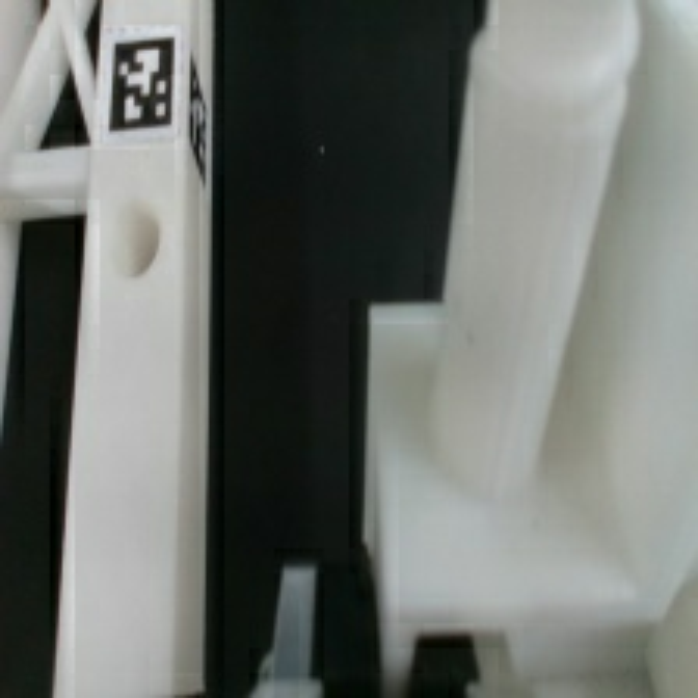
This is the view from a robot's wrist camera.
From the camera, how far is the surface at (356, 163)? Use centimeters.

Around 19 cm.

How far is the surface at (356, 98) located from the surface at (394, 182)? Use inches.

Around 1 in, point to point.

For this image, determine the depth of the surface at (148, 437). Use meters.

Roughly 0.14 m.

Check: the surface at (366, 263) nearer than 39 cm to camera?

Yes.

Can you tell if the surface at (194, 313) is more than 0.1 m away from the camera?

Yes.

